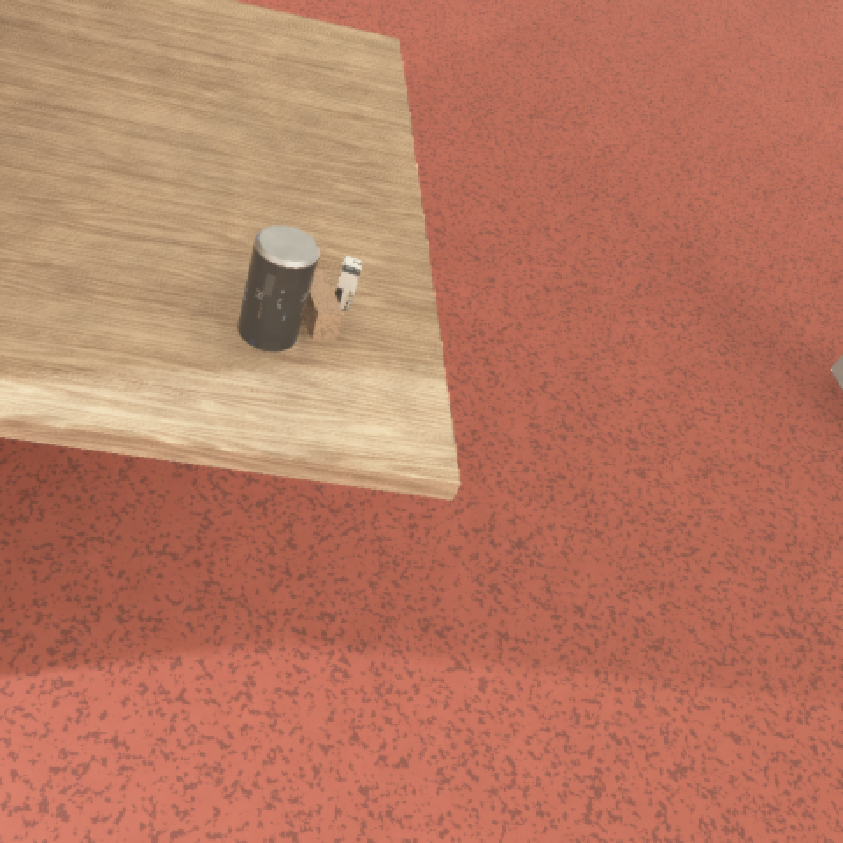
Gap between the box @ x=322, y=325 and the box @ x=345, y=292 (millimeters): 11
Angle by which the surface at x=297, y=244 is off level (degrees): 0
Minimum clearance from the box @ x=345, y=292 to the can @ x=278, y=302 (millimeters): 65
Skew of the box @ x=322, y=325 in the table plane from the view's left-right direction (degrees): 70
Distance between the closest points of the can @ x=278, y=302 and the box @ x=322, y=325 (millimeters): 14
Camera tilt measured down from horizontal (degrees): 43
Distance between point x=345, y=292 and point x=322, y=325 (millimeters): 66
